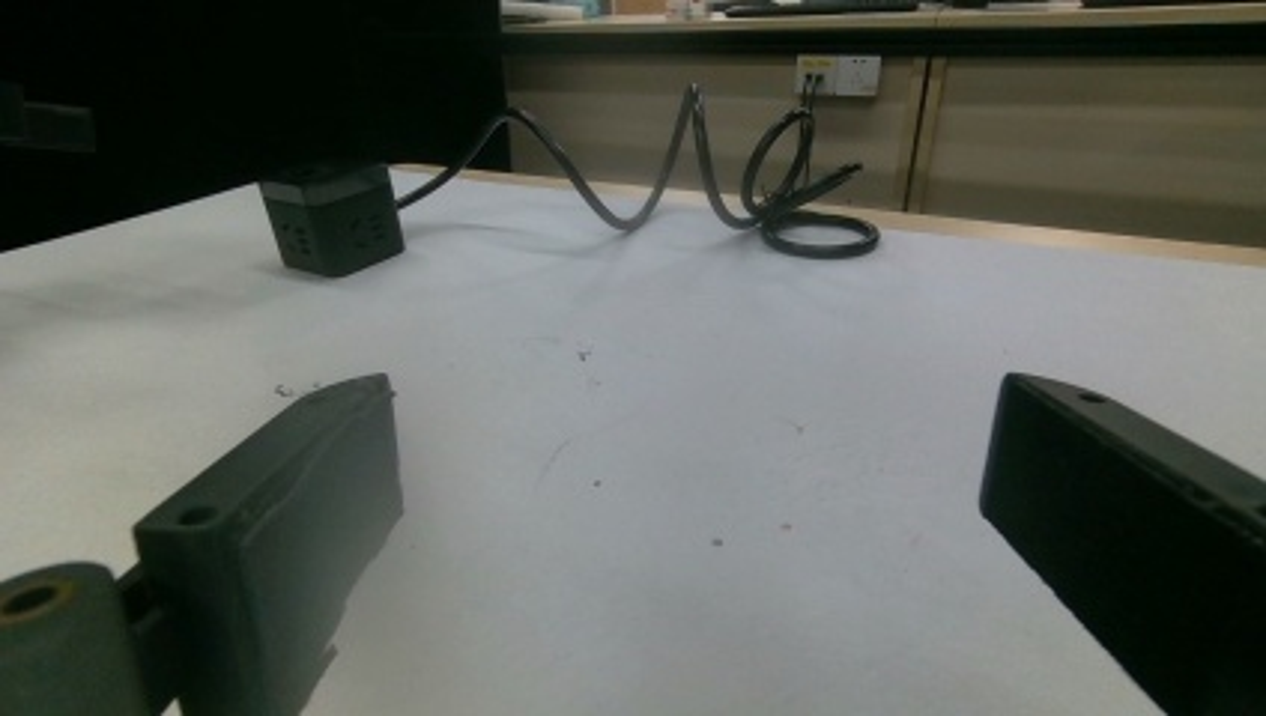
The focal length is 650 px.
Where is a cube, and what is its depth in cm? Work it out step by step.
Location: (332, 216)
Edges: (272, 234), (395, 209)
Span in pixels = sqrt((395 - 272)^2 + (234 - 209)^2) = 126 px
Actual span ≈ 7.4 cm
Distance from the camera = focal length * actual span / span in pixels = 650 * 7.4 / 126 = 38.2 cm
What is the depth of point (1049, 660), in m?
0.15
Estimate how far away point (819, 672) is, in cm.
15.5
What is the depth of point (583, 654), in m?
0.16
